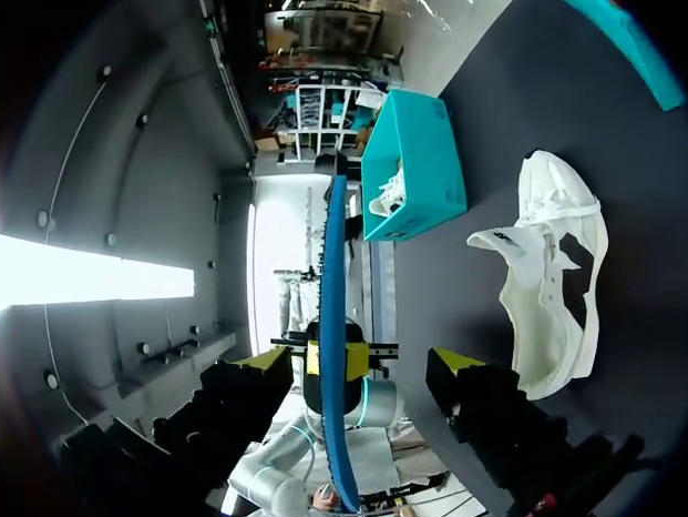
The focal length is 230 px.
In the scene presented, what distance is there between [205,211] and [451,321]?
191.41 inches

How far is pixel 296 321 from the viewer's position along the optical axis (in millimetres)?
2443

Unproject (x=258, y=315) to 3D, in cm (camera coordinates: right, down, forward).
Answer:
(-186.3, 122.0, 471.4)

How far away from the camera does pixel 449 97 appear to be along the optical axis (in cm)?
41.8

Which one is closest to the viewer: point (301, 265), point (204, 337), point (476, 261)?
point (476, 261)

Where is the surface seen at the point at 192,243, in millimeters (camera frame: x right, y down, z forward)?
(-2810, -290, 3640)

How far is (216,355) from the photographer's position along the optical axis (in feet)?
11.45

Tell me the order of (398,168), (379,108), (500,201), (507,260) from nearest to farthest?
(507,260)
(500,201)
(398,168)
(379,108)

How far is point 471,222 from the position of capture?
406 mm

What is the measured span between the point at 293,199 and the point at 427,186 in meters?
4.77

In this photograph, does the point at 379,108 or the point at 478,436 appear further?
the point at 379,108

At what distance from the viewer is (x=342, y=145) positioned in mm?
4472

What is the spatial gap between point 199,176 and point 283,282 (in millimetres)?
3571

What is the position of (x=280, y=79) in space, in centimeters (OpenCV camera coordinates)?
(-88.2, -235.7, 232.7)

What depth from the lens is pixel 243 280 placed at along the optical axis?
4642mm

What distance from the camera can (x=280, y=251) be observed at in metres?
4.80

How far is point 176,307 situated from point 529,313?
13.557 ft

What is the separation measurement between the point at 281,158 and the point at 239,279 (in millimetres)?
2819

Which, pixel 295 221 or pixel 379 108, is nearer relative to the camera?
pixel 379 108

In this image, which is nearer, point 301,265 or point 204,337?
point 204,337

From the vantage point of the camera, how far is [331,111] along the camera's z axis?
3.31 metres

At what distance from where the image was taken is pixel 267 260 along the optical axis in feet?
15.76

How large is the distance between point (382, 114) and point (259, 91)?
10.620 ft
